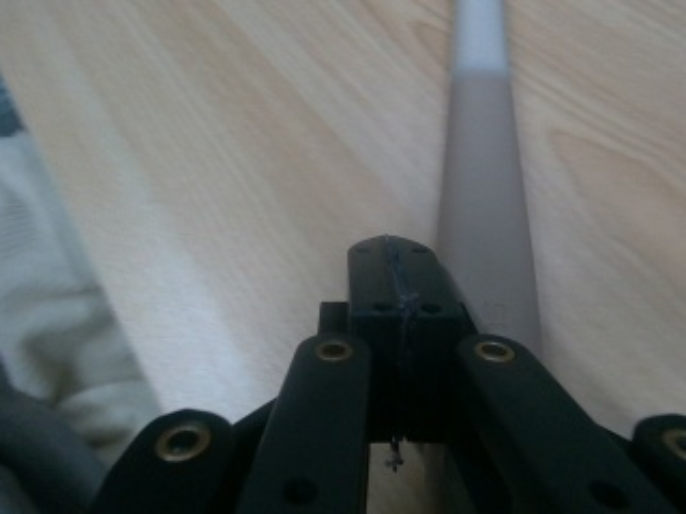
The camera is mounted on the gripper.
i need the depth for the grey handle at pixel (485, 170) 121 millimetres
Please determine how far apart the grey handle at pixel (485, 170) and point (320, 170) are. 45 millimetres
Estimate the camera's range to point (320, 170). 132 millimetres
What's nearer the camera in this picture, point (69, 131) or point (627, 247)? point (627, 247)
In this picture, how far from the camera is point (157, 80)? 154 millimetres
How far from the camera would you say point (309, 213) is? 127 millimetres
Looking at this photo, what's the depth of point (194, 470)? 54 millimetres
